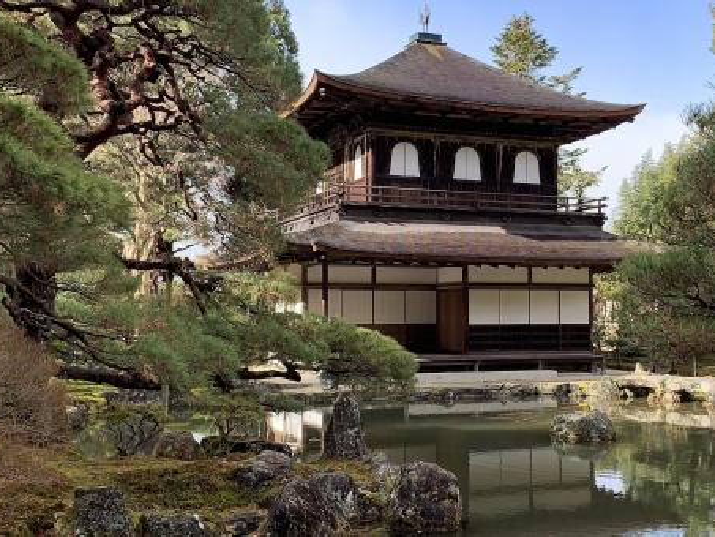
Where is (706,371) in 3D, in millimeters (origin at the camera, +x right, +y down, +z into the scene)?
(8512, 2537, 21522)

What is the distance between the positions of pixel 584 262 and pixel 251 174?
11.5 m

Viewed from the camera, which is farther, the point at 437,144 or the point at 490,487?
the point at 437,144

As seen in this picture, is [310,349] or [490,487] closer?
[310,349]

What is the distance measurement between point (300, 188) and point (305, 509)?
2853 mm

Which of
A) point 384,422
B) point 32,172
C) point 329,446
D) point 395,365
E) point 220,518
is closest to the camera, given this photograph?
point 32,172

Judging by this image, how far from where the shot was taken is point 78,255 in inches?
231

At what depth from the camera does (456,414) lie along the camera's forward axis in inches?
617

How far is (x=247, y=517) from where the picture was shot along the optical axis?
6.99 m

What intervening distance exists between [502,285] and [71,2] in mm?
12952

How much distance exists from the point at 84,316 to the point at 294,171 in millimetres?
2121

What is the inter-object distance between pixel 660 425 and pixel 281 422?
19.9 feet

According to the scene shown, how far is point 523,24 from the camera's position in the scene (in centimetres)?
3586

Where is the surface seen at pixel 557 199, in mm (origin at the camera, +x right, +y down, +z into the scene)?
(4598, -1580, 20627)

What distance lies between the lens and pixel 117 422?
9.48m

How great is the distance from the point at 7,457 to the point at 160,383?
1.42 meters

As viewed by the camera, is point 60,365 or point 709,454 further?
point 709,454

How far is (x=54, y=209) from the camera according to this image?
496 centimetres

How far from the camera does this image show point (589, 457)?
1141 centimetres

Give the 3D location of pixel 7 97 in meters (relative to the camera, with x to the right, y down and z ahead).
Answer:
(-1.79, -0.88, 4.98)

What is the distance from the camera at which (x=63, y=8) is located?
24.5 ft

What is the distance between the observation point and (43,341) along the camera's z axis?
708cm

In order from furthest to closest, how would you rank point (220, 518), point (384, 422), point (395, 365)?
point (384, 422), point (395, 365), point (220, 518)
